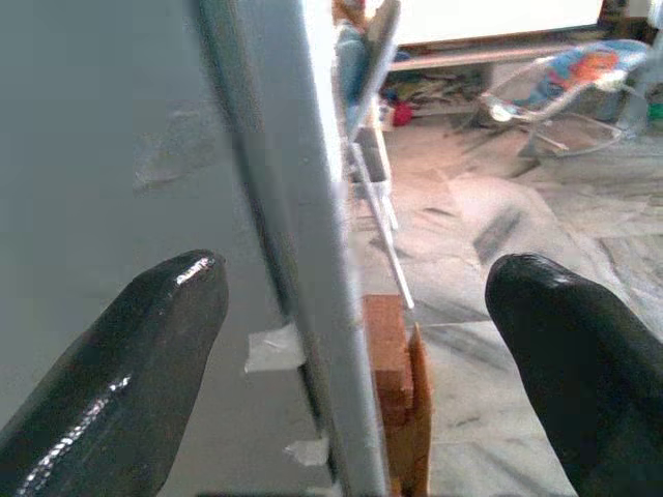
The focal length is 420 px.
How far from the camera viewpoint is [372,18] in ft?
3.256

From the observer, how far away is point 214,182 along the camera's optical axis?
0.175 m

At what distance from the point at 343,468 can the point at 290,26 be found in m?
0.324

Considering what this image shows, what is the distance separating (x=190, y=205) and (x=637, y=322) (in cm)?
16.1

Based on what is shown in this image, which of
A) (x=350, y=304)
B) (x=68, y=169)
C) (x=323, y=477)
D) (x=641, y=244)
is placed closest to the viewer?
(x=68, y=169)

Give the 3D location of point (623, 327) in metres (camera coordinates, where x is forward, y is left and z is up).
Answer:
(0.064, -0.045, -0.012)

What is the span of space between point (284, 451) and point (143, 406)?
0.947 ft

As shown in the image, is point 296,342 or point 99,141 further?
point 296,342

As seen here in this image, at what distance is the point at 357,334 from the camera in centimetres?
24.7

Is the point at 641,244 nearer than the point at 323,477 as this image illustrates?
No

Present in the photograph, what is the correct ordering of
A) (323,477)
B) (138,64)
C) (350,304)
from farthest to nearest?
1. (323,477)
2. (350,304)
3. (138,64)

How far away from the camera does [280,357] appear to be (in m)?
0.247

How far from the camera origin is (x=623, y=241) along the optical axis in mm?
1262

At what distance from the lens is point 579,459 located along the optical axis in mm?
71

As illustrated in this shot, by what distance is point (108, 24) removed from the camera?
13.7 cm

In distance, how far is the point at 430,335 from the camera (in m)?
1.055

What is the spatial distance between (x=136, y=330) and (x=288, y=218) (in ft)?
0.424

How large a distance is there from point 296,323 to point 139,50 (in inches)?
5.78

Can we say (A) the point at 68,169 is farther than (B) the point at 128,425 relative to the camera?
Yes

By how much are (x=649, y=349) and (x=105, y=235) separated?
7.79 inches

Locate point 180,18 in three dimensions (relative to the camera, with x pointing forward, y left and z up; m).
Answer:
(0.138, 0.050, 0.076)

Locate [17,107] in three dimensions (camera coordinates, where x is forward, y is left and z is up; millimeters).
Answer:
(153, 115, 52)

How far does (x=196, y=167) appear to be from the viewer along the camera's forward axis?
0.169 meters
